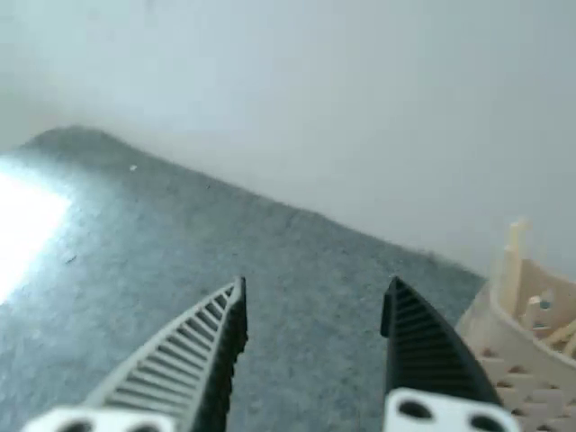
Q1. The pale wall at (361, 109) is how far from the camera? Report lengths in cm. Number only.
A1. 41.7

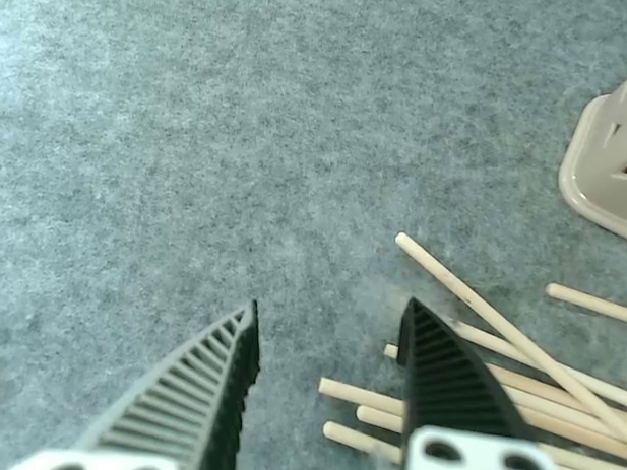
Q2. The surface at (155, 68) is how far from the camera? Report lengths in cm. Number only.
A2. 18.7

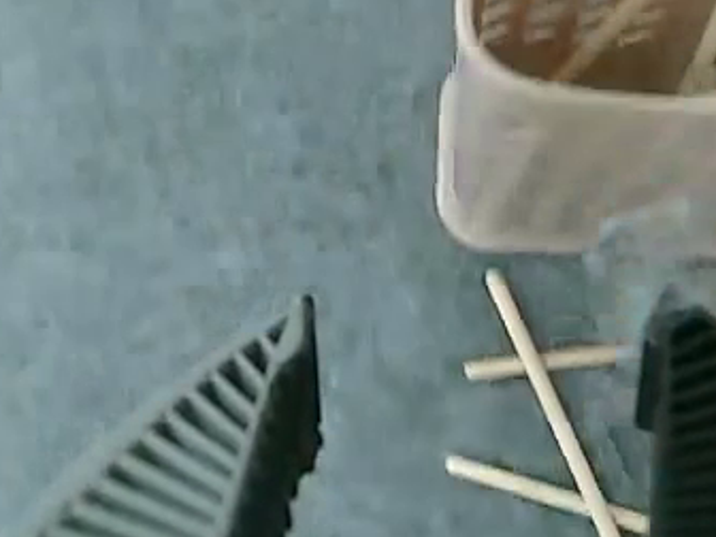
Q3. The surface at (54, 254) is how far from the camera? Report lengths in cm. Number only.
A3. 29.7

